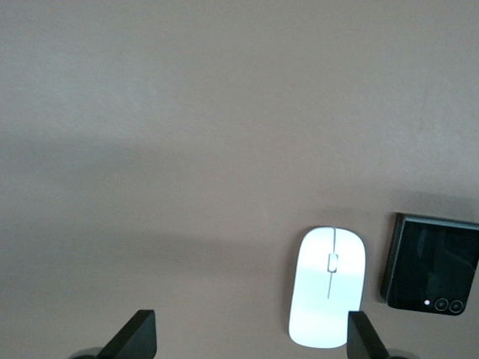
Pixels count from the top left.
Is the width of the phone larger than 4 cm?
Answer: yes
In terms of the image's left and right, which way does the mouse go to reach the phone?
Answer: right
